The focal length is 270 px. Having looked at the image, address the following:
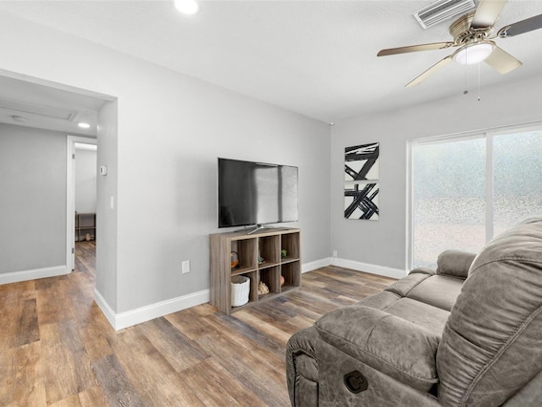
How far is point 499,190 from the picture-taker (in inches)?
124

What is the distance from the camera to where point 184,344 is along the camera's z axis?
2146 mm

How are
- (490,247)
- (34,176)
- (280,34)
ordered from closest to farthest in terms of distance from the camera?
(490,247) → (280,34) → (34,176)

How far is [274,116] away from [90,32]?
2.22m

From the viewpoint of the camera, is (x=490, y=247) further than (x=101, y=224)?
No

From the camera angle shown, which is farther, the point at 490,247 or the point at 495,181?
the point at 495,181

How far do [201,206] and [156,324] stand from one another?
1216 millimetres

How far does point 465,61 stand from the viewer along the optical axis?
2.00m

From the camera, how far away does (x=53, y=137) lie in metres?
4.03

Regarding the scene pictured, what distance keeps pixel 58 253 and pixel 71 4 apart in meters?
3.59

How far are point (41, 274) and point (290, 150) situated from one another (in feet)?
13.3

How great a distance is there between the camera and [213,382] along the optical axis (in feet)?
5.61

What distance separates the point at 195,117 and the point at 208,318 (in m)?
2.07

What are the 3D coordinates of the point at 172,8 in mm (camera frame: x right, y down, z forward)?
(-684, -1348, 1863)

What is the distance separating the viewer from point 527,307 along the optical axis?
0.71 m

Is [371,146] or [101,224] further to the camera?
[371,146]

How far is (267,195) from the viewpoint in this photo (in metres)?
3.22

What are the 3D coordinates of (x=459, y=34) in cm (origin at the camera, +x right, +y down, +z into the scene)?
(132, -118, 192)

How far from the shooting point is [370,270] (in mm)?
4184

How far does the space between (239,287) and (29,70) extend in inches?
98.5

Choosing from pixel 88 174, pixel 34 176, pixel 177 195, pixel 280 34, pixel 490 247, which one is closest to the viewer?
pixel 490 247

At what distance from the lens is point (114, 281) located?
96.7 inches

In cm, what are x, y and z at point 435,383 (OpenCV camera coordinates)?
(52, 57, 86)
